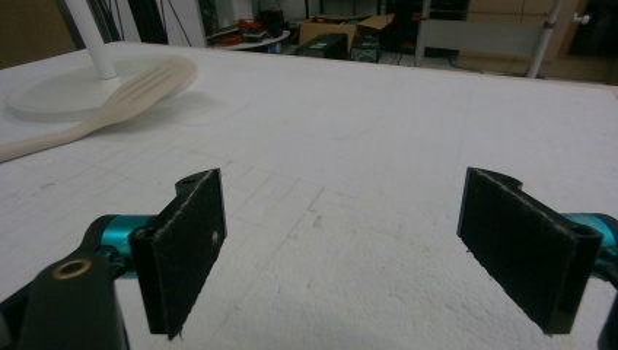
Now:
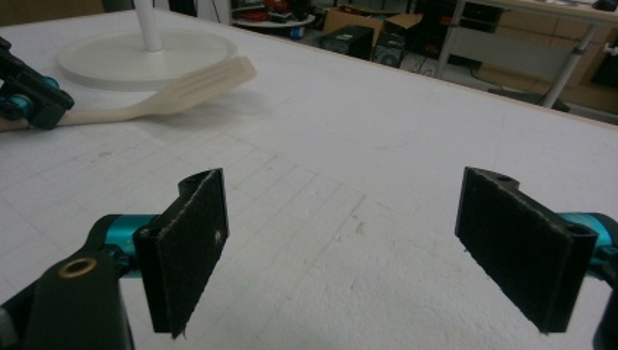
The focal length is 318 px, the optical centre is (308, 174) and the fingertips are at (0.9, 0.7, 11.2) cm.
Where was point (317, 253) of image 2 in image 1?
[269, 254]
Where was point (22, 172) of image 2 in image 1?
out of view
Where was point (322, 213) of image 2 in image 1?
[277, 212]
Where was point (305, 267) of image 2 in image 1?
[256, 271]
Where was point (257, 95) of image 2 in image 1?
[214, 105]
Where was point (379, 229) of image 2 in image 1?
[339, 220]
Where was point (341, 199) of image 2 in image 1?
[298, 194]
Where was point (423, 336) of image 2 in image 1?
[388, 328]
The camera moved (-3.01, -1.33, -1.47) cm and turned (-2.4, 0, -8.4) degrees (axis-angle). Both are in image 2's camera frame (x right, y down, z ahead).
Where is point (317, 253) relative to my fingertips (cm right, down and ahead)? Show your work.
Match in image 1: (269, 254)
Lens distortion: small
With the camera's turn undone = (269, 254) rotated by (2.4, 0, 8.4) degrees = (259, 234)
Shift in x = 259 - 317 = -58 px
Pixels from centre = 259 - 308 = -49 px
Depth = (focal length * move right - pixels from centre * move ahead) / shift = (318 * (-3.01) - (-49) * (-1.47)) / (-58) = (-957.18 - 72.03) / (-58) = -1029.21 / (-58) = 17.7 cm
Right of the camera = (x - centre x) * depth / focal length = (317 - 308) * 17.7 / 318 = 0.5 cm
Down from the camera = (y - centre y) * depth / focal length = (253 - 174) * 17.7 / 318 = 4.4 cm
Offset = (right, down, depth) - fingertips = (0.5, 4.4, 17.7) - (0.9, 0.7, 11.2) = (-0.4, 3.7, 6.5) cm
Between the fingers? no
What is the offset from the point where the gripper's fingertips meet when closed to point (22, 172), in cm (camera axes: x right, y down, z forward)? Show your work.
Match in image 1: out of view, so can't triangulate
Depth ≈ 21.7 cm
Right of the camera ≈ -19.7 cm
Down from the camera ≈ -0.1 cm
Offset = (right, down, depth) - fingertips = (-19.7, -0.1, 21.7) - (0.9, 0.7, 11.2) = (-20.6, -0.8, 10.5) cm
Between the fingers? no
